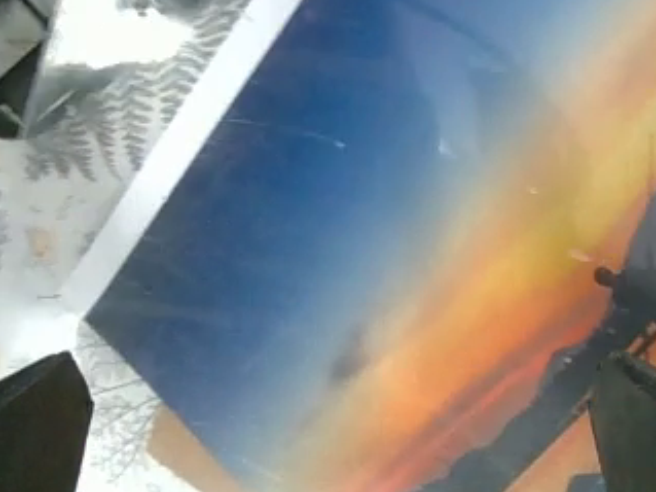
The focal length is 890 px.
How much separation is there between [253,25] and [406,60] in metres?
0.063

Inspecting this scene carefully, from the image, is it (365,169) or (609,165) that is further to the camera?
(365,169)

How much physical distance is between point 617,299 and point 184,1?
0.653 feet

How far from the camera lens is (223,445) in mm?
349

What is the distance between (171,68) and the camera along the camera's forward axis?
0.356 m

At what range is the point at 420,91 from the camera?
304 mm

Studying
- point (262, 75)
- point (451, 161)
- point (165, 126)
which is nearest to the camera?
point (451, 161)

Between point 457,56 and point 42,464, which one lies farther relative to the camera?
point 457,56

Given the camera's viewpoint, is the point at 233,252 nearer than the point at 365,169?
No

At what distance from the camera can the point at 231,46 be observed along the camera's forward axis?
1.103ft

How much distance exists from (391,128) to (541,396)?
0.340ft

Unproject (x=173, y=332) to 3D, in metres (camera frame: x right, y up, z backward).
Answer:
(-0.061, -0.034, -0.352)

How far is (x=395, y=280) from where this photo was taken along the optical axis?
0.311 metres

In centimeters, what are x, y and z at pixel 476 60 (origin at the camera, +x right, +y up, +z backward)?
(4.9, 6.1, -29.4)

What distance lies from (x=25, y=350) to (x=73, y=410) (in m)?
0.278

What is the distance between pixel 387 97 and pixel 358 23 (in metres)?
0.028

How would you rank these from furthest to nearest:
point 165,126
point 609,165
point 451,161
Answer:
point 165,126
point 451,161
point 609,165

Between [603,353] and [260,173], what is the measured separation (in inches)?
5.45

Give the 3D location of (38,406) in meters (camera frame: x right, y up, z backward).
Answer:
(-0.041, -0.023, -0.126)

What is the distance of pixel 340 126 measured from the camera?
0.318m

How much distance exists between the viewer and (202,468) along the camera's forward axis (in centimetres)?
35.5

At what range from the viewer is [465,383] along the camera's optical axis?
30.2 centimetres

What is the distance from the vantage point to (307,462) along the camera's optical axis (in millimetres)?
332
